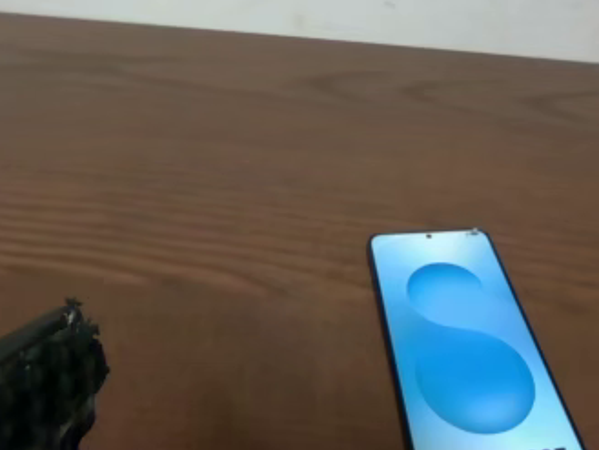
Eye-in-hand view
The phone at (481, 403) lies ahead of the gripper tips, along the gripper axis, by 11.5cm.
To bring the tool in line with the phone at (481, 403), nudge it right.
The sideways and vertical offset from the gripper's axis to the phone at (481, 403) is 5.0cm right and 15.1cm down.
